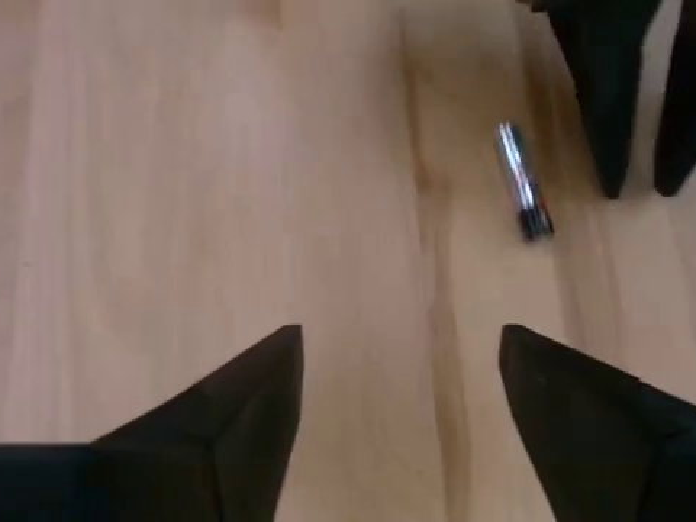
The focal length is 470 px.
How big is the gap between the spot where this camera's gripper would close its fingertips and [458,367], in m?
0.063

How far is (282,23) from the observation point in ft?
0.646

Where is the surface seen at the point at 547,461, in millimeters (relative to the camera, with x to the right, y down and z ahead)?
(36, 37, 83)

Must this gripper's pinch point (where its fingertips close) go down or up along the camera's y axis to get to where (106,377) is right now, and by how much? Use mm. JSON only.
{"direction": "down", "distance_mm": 20}

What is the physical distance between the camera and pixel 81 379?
163 millimetres

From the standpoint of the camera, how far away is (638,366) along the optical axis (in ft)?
0.539

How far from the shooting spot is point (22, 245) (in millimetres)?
174

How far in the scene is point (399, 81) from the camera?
0.626 ft

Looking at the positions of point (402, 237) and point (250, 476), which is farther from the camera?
point (402, 237)

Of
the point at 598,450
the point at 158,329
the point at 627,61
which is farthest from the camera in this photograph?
the point at 158,329

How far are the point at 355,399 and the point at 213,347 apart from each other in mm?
53

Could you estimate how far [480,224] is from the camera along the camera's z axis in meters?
0.177

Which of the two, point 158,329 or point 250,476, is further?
point 158,329

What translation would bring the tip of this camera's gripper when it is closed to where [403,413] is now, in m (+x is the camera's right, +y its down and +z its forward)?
(0.004, 0.032, 0.052)

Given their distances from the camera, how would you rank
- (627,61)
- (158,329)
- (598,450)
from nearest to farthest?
(598,450)
(627,61)
(158,329)

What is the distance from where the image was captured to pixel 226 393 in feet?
0.233

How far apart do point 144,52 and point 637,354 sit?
224mm

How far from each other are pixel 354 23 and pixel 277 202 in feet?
0.279

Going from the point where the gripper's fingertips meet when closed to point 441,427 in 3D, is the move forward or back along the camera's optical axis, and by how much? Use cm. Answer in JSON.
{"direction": "forward", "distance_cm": 5.1}

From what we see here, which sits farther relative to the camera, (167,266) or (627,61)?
(167,266)

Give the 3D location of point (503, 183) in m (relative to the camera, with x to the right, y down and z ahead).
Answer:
(0.061, -0.030, 0.181)

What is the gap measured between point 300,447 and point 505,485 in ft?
0.231

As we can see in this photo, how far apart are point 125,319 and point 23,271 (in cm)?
4.1

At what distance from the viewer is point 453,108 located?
188mm

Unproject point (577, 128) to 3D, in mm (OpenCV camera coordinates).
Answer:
(93, -54, 186)

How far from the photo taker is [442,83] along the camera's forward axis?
0.191 metres

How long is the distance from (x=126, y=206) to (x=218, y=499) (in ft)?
0.474
